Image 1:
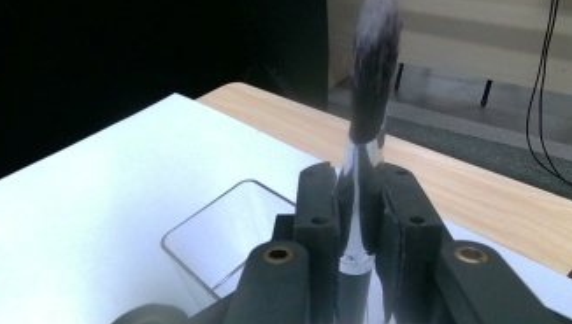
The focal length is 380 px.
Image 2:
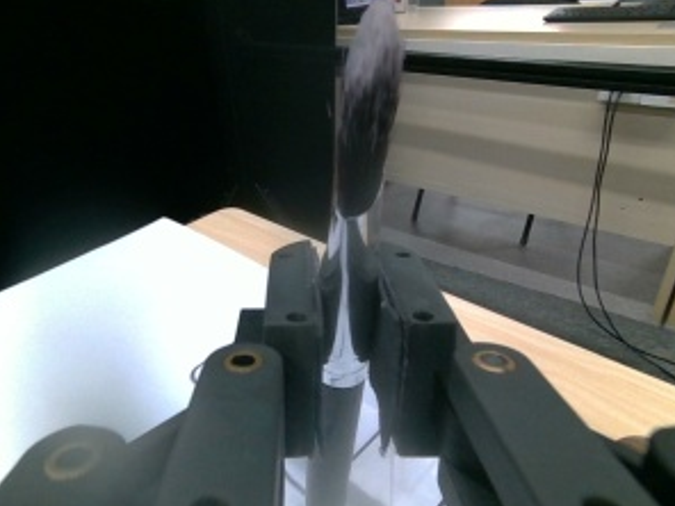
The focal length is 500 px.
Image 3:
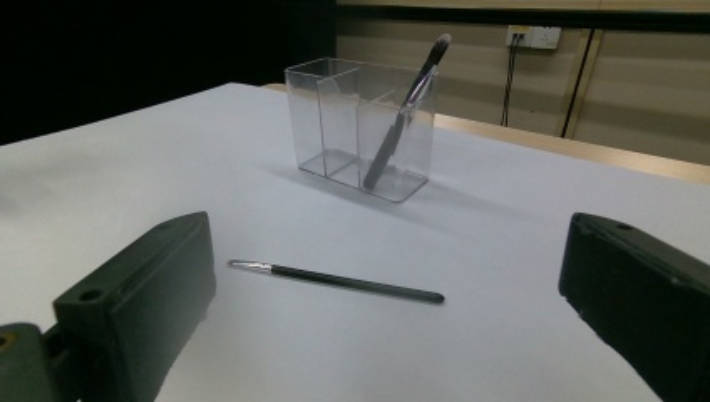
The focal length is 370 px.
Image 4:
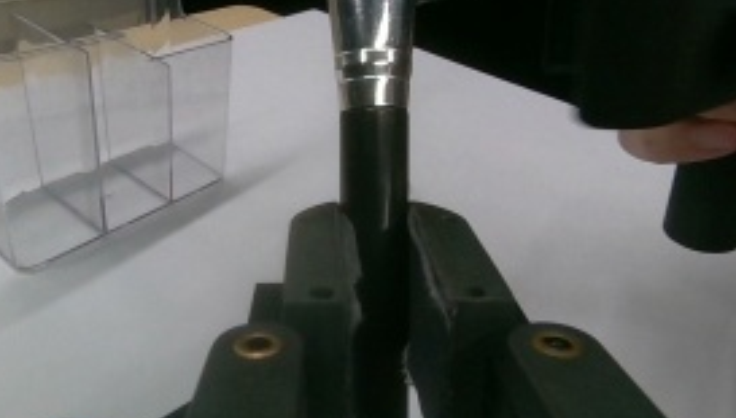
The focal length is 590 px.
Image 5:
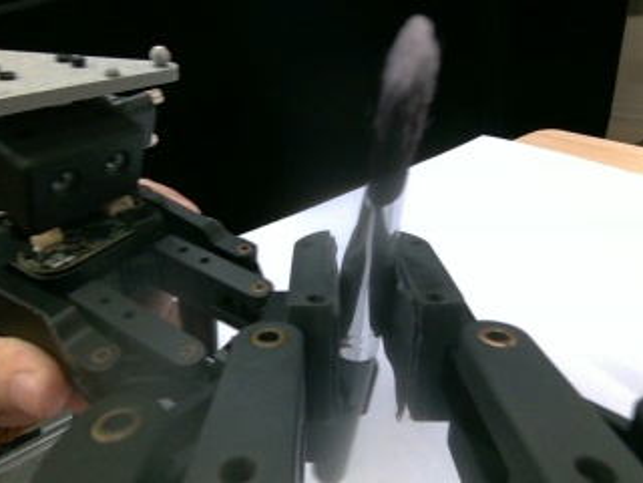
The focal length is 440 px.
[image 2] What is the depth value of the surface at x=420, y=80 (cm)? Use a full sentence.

The image puts the surface at x=420, y=80 at a depth of 146.7 cm.

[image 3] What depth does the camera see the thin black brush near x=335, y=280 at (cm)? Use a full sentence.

The z-distance from the camera to the thin black brush near x=335, y=280 is 23.8 cm.

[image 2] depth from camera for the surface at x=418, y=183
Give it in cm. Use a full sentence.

In camera coordinates, the surface at x=418, y=183 has a depth of 165.0 cm.

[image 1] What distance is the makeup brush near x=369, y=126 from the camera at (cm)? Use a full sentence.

Judging by eye, the makeup brush near x=369, y=126 is 7.8 cm from the camera.

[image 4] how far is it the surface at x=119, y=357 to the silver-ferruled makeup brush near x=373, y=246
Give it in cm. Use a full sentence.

The distance from the surface at x=119, y=357 to the silver-ferruled makeup brush near x=373, y=246 is 17.7 cm.

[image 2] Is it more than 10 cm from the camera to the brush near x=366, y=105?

No

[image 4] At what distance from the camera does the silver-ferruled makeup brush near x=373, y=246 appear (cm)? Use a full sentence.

From where the picture was taken, the silver-ferruled makeup brush near x=373, y=246 is about 8.7 cm away.

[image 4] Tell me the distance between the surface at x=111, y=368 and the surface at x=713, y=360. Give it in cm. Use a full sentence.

The distance of the surface at x=111, y=368 from the surface at x=713, y=360 is about 27.2 cm.

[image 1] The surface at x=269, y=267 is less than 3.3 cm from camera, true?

No

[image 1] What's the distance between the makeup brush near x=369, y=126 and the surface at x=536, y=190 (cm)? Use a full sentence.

From the makeup brush near x=369, y=126 to the surface at x=536, y=190 it is 33.4 cm.

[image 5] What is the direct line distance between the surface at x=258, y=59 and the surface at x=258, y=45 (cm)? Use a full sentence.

As the crow flies, the surface at x=258, y=59 to the surface at x=258, y=45 is 2.3 cm.

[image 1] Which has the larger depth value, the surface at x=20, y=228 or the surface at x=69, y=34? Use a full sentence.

Of the surface at x=20, y=228 and the surface at x=69, y=34, the more remote from the camera is the surface at x=69, y=34.

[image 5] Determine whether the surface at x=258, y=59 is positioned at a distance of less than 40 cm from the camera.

No

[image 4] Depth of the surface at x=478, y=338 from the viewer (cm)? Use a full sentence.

The image puts the surface at x=478, y=338 at a depth of 7.3 cm.

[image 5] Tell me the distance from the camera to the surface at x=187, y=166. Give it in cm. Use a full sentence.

The range from the camera to the surface at x=187, y=166 is 77.3 cm.

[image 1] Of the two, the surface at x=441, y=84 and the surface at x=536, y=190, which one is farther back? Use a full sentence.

Depth comparison of the surface at x=441, y=84 and the surface at x=536, y=190: the farther is the surface at x=441, y=84.

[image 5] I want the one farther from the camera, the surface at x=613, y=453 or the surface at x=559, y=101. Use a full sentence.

Of the surface at x=613, y=453 and the surface at x=559, y=101, the one with the larger depth is the surface at x=559, y=101.

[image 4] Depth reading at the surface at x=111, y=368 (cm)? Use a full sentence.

Relative to the camera, the surface at x=111, y=368 sits at a depth of 21.9 cm.

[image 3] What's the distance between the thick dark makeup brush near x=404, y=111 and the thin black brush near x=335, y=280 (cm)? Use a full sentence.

In the real scene, the thick dark makeup brush near x=404, y=111 and the thin black brush near x=335, y=280 are separated by 13.2 cm, point to point.

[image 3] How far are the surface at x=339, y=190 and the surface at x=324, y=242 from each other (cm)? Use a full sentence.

The surface at x=339, y=190 and the surface at x=324, y=242 are 7.5 cm apart.

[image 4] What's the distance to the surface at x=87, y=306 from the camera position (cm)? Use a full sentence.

Measured from the camera, the surface at x=87, y=306 is 24.1 cm away.

